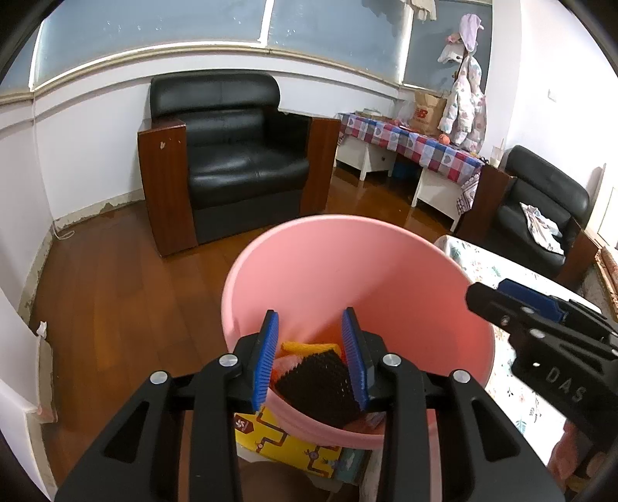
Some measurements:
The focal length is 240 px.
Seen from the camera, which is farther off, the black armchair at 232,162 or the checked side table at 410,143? The checked side table.
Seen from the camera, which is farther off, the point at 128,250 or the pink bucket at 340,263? The point at 128,250.
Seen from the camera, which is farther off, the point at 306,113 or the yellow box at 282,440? The point at 306,113.
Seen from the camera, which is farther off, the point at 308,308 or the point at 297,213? The point at 297,213.
